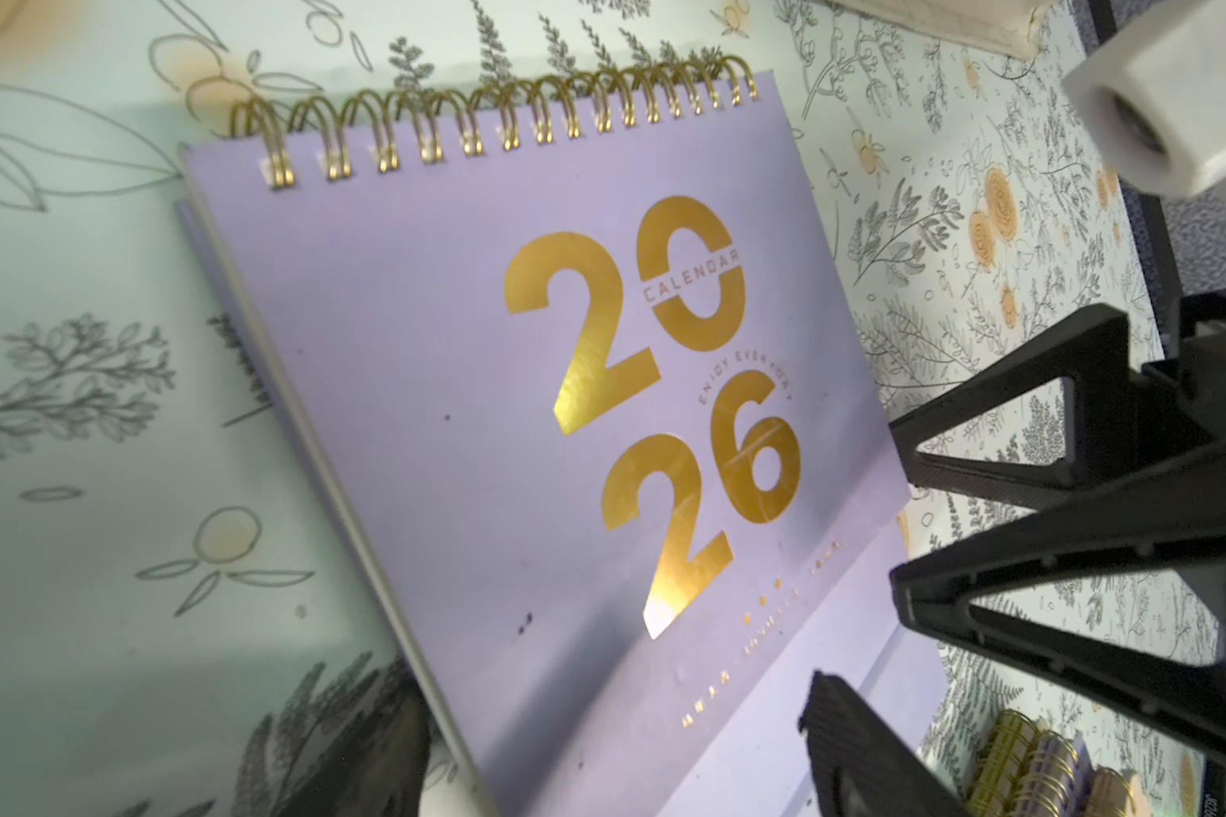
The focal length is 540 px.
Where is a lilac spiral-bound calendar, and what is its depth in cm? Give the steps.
Pixel: (553, 344)
Endpoints: (468, 114), (691, 770)
Span in pixels = √((691 − 468)² + (770 − 114)²) = 693 px
True span ≈ 13.4 cm
Distance = focal length × true span ÷ span in pixels = 540 × 13.4 ÷ 693 = 10.4 cm
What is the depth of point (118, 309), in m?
0.081
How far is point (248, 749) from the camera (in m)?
0.084
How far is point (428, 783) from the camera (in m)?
0.098
